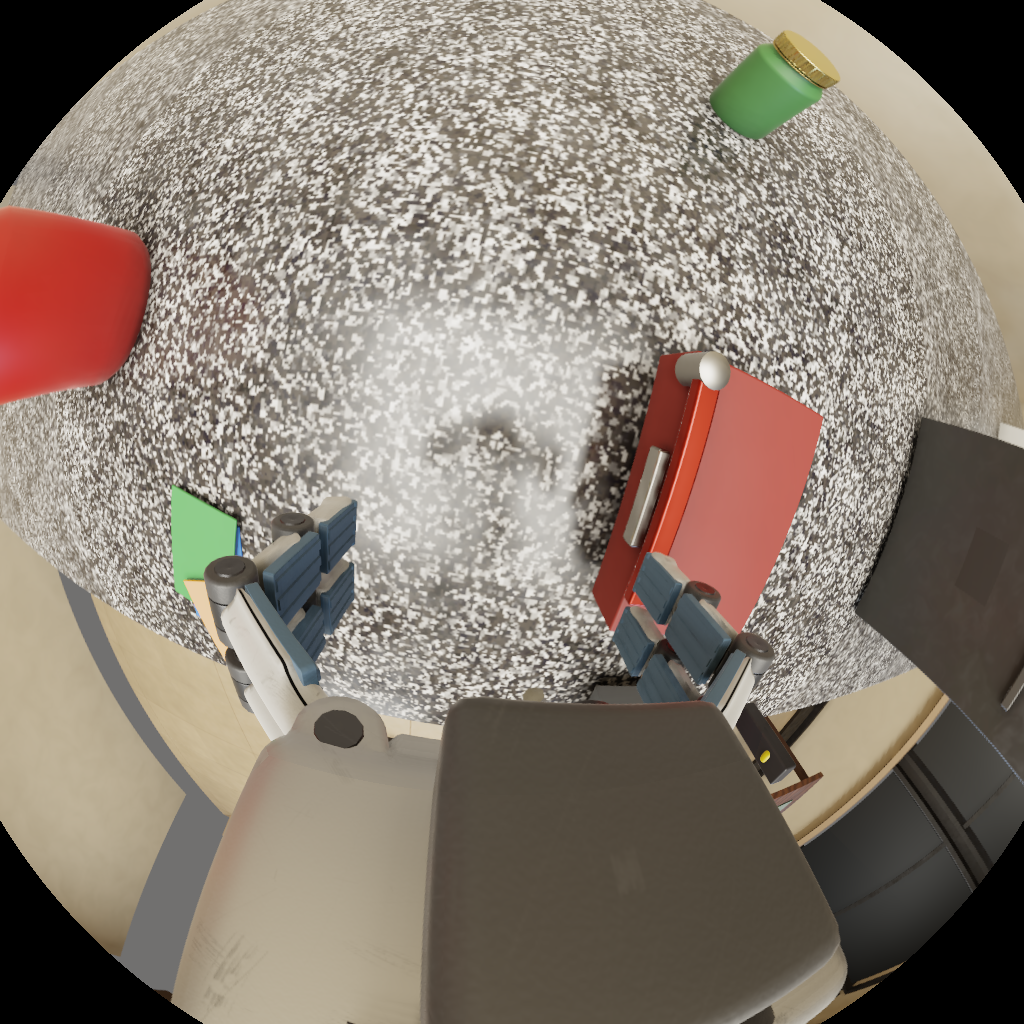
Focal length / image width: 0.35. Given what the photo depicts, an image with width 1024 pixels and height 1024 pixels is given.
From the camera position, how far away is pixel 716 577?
213 millimetres

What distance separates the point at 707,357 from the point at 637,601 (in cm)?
13.7

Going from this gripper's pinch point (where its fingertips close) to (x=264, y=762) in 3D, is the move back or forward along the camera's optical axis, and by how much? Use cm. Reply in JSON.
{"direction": "back", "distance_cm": 11.5}

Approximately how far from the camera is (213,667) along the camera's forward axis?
143.0 centimetres

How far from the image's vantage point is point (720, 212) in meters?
0.190

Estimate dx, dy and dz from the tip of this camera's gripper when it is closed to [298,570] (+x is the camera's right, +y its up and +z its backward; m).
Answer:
(-0.053, 0.012, 0.060)

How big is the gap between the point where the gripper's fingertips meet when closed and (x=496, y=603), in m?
0.156

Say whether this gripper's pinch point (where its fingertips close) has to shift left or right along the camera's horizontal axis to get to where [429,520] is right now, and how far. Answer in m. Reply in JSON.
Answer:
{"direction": "left", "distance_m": 0.056}

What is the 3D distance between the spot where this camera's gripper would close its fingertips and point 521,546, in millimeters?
132

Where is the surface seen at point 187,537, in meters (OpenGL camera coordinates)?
(-0.314, -0.025, -0.248)

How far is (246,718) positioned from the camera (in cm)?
158.2

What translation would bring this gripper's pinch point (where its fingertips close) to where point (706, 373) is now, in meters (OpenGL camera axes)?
(0.101, 0.095, -0.002)

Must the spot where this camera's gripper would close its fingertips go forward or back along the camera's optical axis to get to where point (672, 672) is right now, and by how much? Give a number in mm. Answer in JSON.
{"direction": "back", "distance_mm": 33}

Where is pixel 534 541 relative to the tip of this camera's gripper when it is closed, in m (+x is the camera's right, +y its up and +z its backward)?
(0.024, 0.005, -0.130)

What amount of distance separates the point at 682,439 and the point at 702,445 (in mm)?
11

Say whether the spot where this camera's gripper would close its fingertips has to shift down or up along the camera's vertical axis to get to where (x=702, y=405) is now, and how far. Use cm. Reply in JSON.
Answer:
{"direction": "up", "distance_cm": 8.1}

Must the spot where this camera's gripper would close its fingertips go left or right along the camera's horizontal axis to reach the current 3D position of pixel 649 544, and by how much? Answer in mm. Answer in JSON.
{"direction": "right", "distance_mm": 80}

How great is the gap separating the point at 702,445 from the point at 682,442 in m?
0.011

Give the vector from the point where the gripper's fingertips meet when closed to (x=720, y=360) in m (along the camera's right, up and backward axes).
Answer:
(0.109, 0.103, 0.000)

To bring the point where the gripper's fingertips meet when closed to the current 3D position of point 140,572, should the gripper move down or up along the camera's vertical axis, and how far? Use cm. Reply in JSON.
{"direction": "down", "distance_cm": 4.6}
